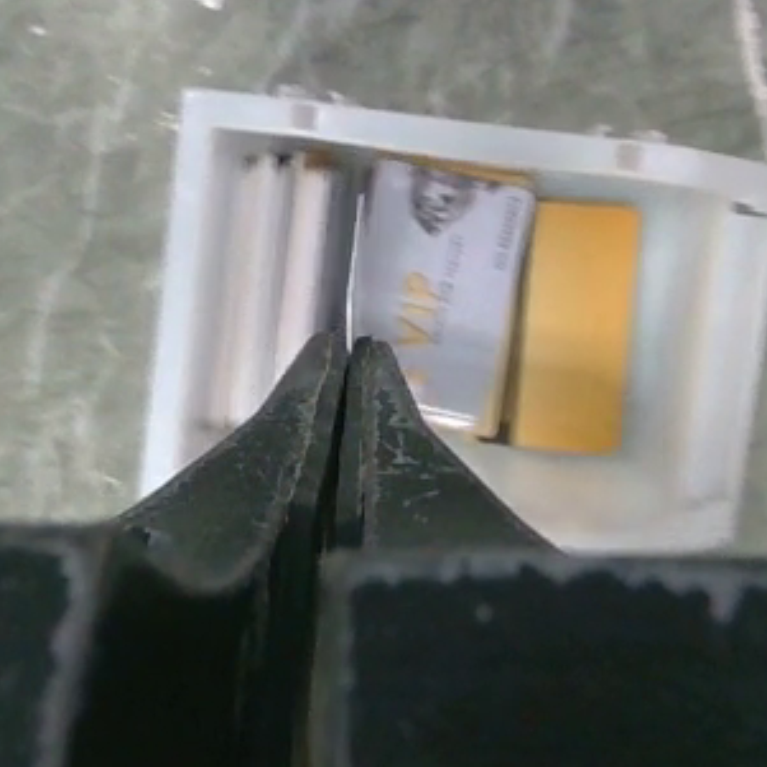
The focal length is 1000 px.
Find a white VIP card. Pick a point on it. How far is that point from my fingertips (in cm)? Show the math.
Where the fingertips would meet: pixel (403, 365), depth ≈ 14.9 cm
White VIP card: pixel (444, 233), depth ≈ 34.0 cm
Forward = object depth - fingertip depth = 34.0 - 14.9 = 19.1 cm
Right of the fingertips ≈ 1.6 cm
Down from the fingertips ≈ -2.1 cm
Distance = sqrt(forward^2 + right^2 + down^2) = sqrt(19.1^2 + 1.6^2 + (-2.1)^2) = 19.3 cm
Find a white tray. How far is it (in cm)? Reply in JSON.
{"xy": [666, 493], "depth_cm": 31.1}
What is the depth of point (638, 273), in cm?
33.8
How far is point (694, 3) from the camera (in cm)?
33.9
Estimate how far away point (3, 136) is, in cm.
36.6
